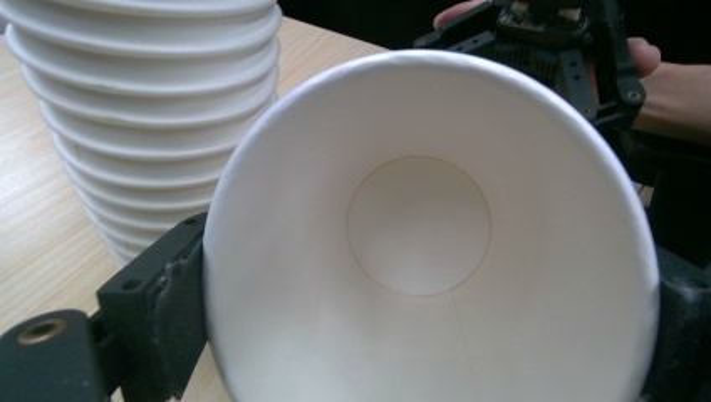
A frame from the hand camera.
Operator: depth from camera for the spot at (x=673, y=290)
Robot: Roughly 2.4 in from the viewpoint.
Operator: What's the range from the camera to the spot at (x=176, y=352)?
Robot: Somewhere near 2.7 in.
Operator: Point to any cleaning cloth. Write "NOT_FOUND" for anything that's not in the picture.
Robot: NOT_FOUND
